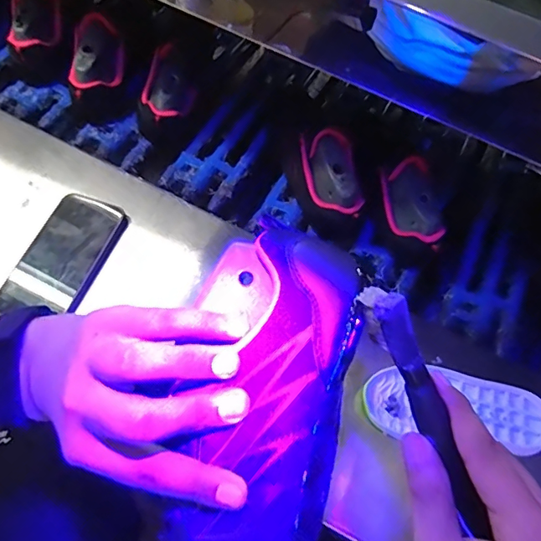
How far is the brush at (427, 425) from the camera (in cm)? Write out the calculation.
Edges: (377, 288), (491, 540)
Real size parallel to the image plane ~ 14.3 cm
Apparent size = sqrt((491 - 377)**2 + (540 - 288)**2) = 277 px
Focal length ~ 490 px
Depth = focal length * real size / apparent size = 490 * 14.3 / 277 = 25.3 cm
